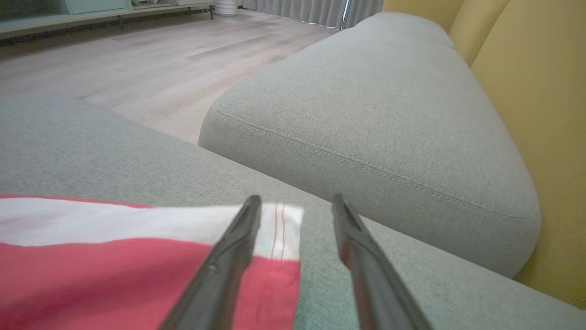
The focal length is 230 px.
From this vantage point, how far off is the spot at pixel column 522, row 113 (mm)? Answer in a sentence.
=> Relative to the camera, the spot at pixel column 522, row 113 sits at a depth of 469 mm.
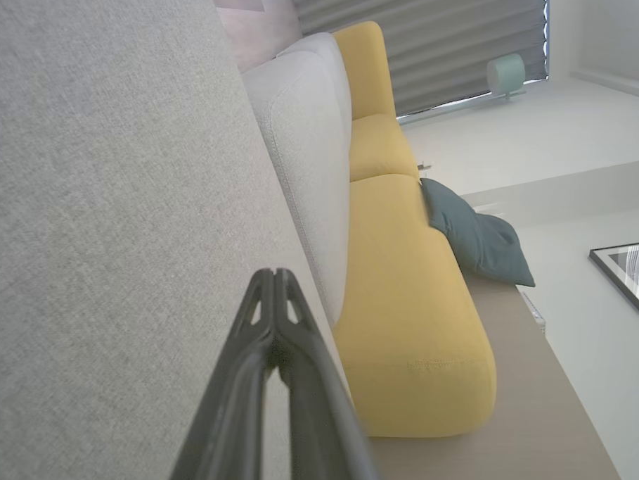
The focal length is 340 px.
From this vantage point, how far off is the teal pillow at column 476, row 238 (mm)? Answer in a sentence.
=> Relative to the camera, the teal pillow at column 476, row 238 sits at a depth of 1348 mm.
